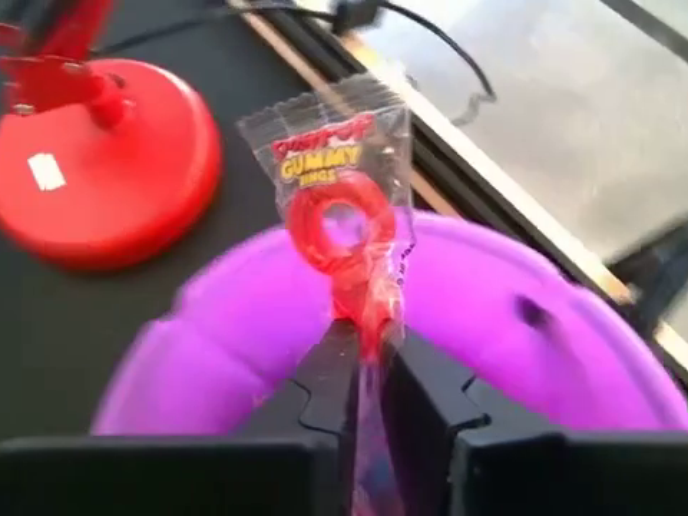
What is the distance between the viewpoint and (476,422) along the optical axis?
0.201 feet

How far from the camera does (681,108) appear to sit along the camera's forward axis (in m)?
1.370

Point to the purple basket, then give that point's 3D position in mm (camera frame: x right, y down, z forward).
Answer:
(535, 374), at (75, 46, 185)

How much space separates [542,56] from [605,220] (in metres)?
0.558

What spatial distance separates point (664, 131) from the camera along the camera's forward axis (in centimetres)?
134.2

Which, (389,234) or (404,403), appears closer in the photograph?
(404,403)

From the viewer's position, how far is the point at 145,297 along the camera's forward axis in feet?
0.926

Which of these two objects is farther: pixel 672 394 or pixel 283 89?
pixel 283 89

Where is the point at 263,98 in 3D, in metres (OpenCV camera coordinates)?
(-0.059, -0.115, 0.333)

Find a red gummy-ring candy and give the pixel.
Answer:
(341, 215)

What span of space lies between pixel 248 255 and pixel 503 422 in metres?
0.104

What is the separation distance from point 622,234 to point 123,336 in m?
1.287

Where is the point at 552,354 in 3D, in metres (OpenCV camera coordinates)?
(0.076, 0.035, 0.172)

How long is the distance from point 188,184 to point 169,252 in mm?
47

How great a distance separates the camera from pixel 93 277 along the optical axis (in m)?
0.286

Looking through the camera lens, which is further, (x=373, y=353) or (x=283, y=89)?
(x=283, y=89)

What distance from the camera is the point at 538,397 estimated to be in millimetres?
191

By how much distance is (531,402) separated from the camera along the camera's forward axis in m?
0.196

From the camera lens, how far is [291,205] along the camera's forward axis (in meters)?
0.105
